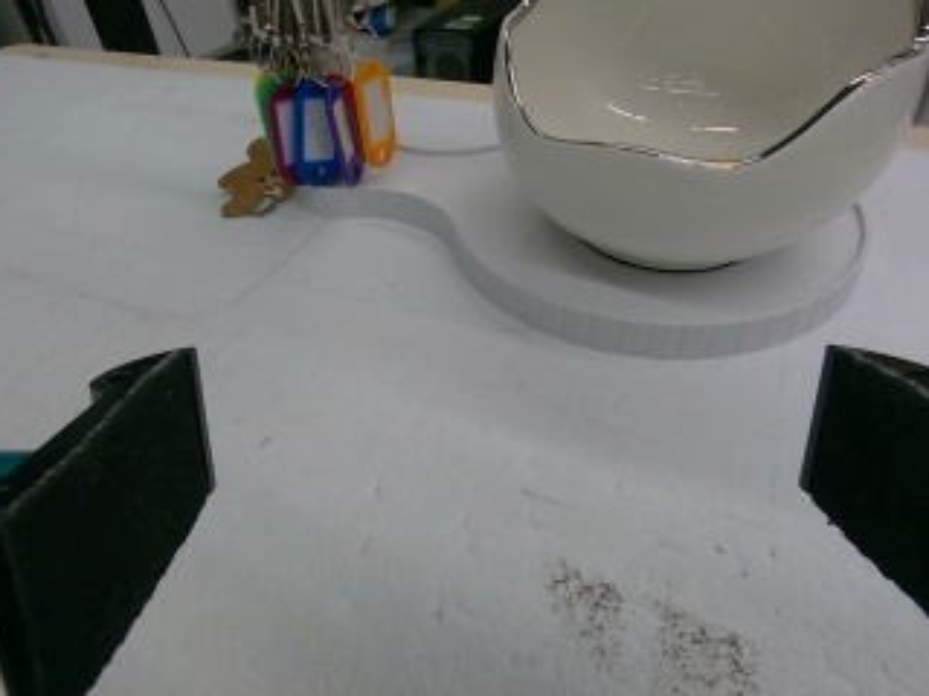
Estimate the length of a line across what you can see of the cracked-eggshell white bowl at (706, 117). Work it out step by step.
True span ~ 12.1 cm
Edge pixels: (500, 134), (901, 134)
Span in the image = 901 - 500 = 401 px
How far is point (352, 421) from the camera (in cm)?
20.8
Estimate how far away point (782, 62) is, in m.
0.233
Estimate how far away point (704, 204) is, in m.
0.186
